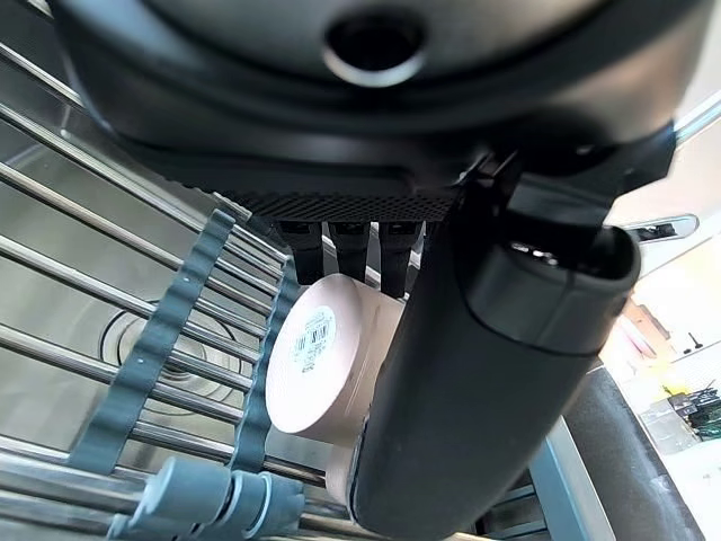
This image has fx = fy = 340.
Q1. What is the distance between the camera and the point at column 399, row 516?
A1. The depth is 8.9 centimetres.

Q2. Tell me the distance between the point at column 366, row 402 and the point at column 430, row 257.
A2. Around 6.8 centimetres.

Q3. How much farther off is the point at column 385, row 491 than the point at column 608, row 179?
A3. 3.5 centimetres.

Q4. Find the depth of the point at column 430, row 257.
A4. The camera is 6.6 centimetres from the point at column 430, row 257.

